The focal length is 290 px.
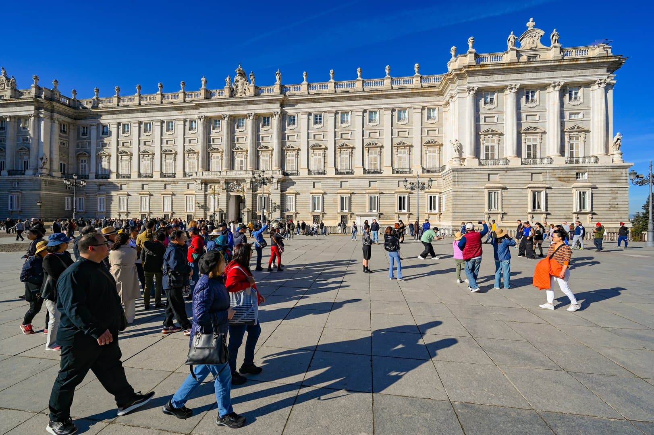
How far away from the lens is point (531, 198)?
96.6ft

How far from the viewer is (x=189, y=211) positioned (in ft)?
129

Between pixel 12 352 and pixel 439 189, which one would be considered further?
pixel 439 189

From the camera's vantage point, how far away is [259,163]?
39156 mm

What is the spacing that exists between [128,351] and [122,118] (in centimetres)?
4902

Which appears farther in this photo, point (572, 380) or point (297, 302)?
point (297, 302)

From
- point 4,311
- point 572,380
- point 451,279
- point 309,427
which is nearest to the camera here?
point 309,427

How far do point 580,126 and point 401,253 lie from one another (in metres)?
28.9

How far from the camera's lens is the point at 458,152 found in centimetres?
3116

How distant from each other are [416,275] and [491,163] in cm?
2633

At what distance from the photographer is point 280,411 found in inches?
119

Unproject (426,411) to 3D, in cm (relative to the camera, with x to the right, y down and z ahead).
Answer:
(107, 209, 306)

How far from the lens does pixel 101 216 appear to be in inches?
1634

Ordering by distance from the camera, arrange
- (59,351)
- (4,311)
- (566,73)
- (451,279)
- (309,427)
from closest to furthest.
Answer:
1. (309,427)
2. (59,351)
3. (4,311)
4. (451,279)
5. (566,73)

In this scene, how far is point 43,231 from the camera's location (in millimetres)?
5777

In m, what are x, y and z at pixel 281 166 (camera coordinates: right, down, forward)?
(-6.23, -6.92, 39.00)

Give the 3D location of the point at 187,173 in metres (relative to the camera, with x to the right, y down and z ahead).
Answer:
(-19.71, -6.20, 40.44)

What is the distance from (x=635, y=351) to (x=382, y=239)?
21986mm

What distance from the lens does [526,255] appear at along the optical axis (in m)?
14.3

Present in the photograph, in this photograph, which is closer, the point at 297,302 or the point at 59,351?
the point at 59,351

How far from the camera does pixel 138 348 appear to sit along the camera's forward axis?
450 cm

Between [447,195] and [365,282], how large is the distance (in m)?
26.8

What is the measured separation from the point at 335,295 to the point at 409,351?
3225 millimetres
